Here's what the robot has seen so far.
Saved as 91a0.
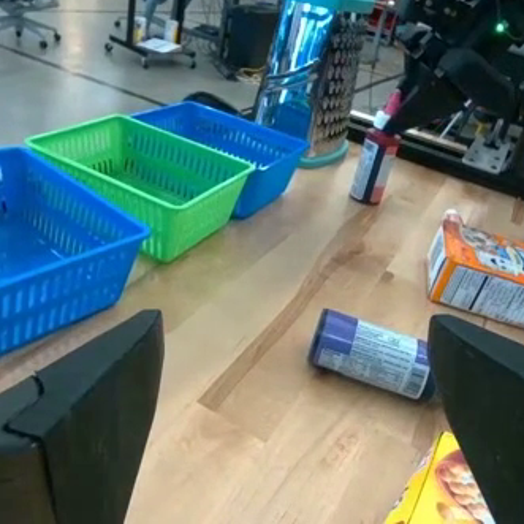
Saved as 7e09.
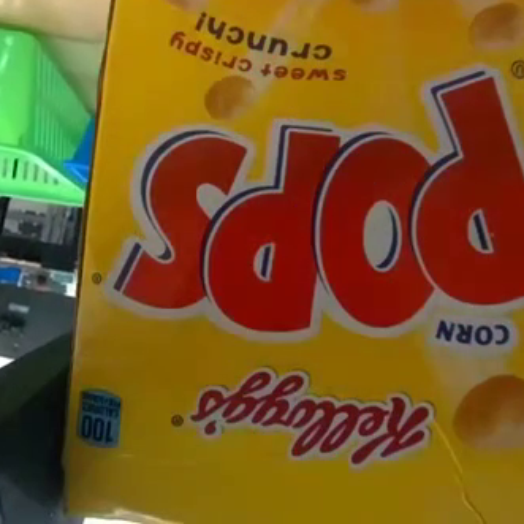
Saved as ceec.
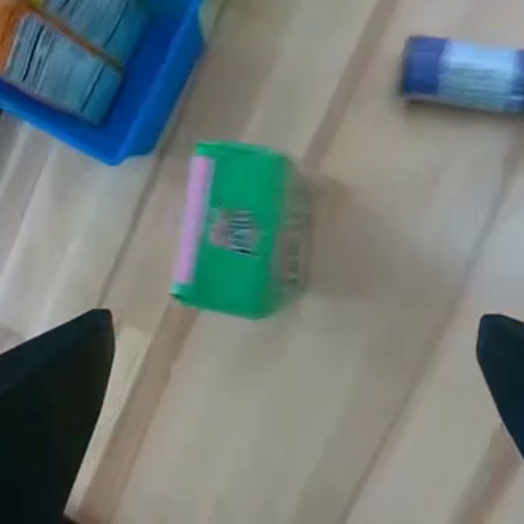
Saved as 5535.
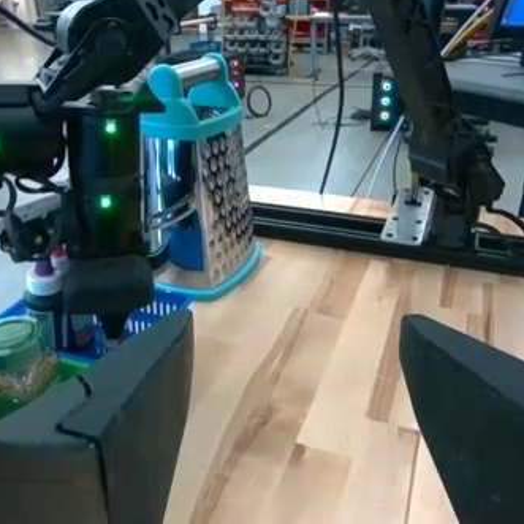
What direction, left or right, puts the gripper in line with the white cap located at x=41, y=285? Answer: left
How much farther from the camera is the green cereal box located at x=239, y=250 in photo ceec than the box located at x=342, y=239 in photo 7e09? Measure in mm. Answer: 149
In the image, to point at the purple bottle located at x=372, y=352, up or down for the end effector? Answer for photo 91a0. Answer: down
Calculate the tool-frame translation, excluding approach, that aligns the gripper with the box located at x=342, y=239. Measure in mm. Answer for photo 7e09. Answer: right 2; up 33
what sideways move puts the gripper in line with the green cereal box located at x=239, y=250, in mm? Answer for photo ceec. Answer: left 15
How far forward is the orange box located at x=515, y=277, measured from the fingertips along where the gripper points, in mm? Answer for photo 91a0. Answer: 302
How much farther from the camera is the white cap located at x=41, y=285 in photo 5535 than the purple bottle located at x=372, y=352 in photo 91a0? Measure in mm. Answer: 85
